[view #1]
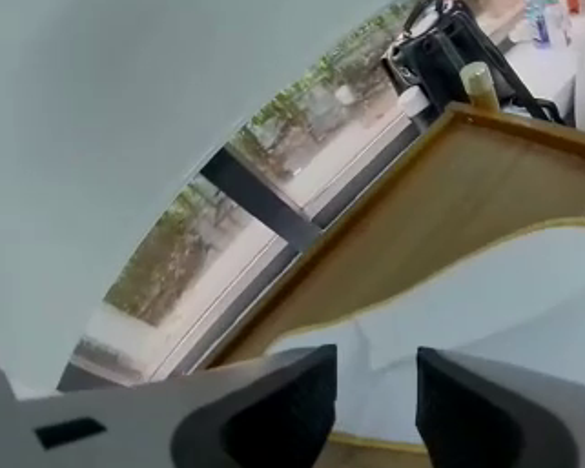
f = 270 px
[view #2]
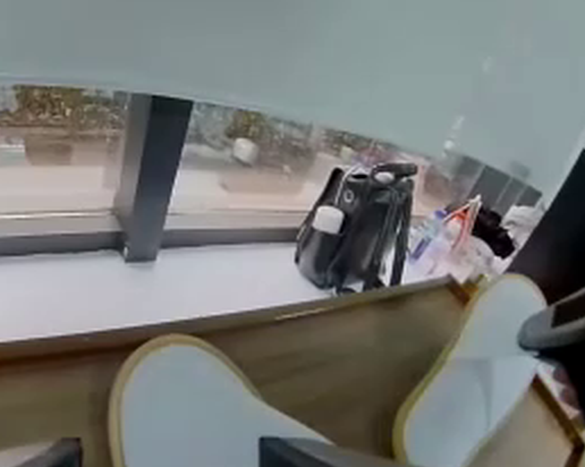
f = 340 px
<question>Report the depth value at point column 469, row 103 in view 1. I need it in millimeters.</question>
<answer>481</answer>
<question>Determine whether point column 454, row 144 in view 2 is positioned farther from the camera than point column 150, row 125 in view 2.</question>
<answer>yep</answer>
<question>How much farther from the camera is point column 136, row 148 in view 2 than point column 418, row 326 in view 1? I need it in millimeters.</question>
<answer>407</answer>
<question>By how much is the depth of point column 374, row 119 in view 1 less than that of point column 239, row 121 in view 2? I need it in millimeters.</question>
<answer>140</answer>
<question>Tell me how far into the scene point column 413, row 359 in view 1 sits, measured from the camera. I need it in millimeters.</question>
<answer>145</answer>
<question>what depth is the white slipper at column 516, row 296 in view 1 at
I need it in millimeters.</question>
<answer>114</answer>
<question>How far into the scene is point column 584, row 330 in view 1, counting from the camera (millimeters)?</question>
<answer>79</answer>
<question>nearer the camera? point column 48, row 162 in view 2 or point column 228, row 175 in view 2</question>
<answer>point column 48, row 162 in view 2</answer>
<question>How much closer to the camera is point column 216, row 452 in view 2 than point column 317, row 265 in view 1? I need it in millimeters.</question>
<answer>86</answer>
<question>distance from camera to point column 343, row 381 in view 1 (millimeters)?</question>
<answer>176</answer>
